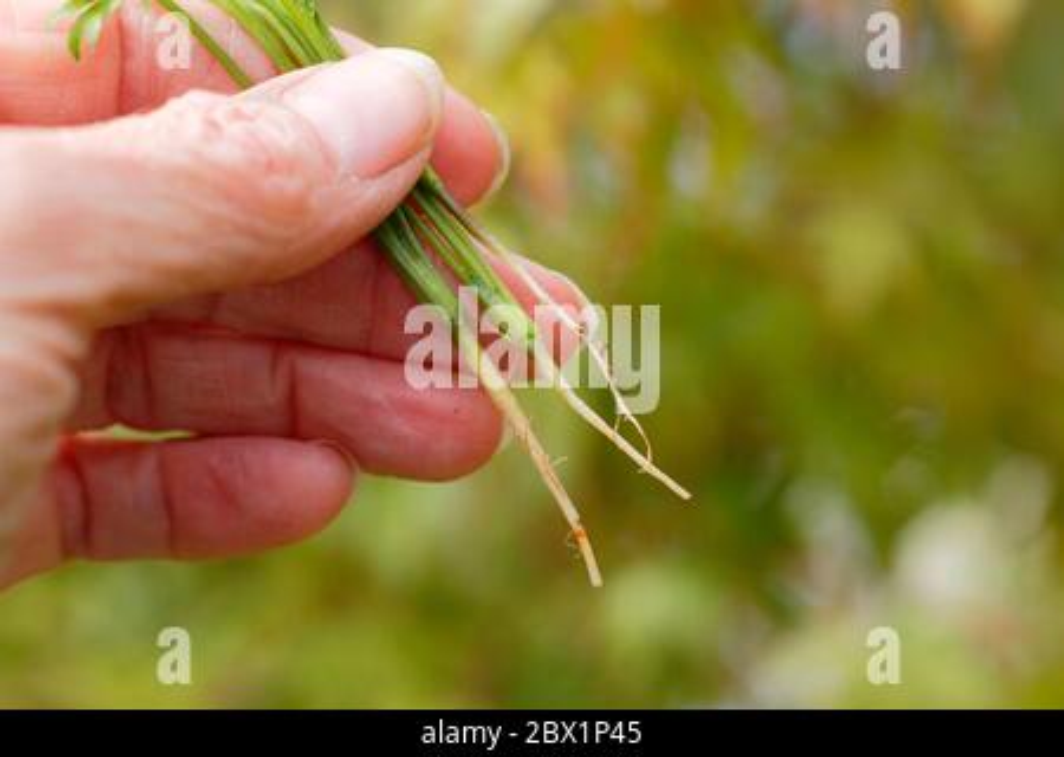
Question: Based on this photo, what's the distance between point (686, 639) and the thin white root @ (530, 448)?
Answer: 10.9 cm

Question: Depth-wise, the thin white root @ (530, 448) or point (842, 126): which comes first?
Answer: the thin white root @ (530, 448)

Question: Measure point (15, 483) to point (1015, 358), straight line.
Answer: 17.4 cm

